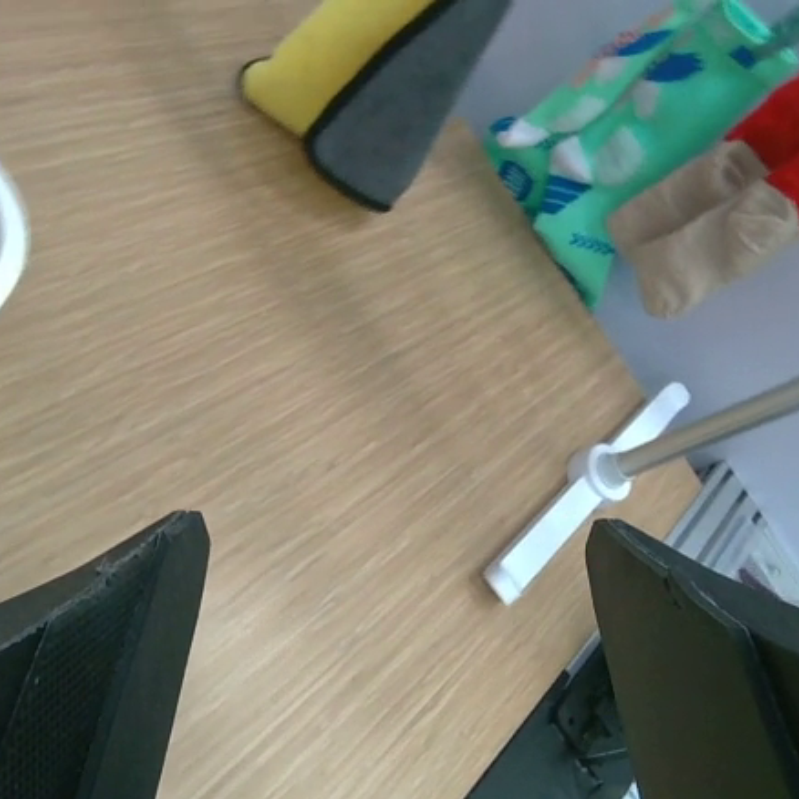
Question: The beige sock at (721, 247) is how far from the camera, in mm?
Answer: 618 mm

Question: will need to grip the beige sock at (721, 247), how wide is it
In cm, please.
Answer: 6.3 cm

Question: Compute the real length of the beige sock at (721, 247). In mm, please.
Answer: 152 mm

